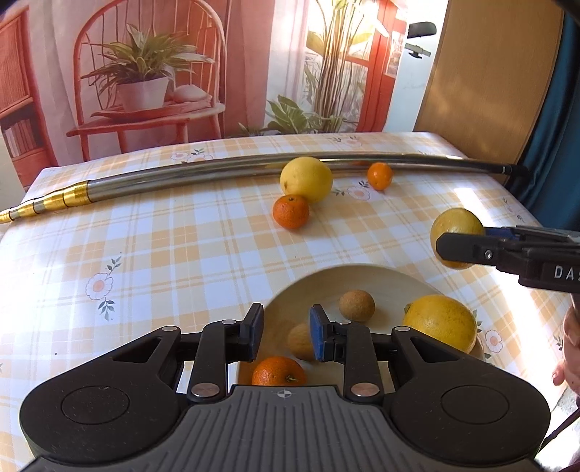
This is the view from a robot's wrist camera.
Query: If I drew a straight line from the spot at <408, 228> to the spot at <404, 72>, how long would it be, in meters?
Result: 1.023 metres
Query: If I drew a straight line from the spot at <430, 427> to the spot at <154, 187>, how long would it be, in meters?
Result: 0.346 metres
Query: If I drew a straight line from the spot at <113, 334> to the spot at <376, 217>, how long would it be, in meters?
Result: 0.304 metres
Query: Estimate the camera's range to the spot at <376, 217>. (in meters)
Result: 0.315 metres
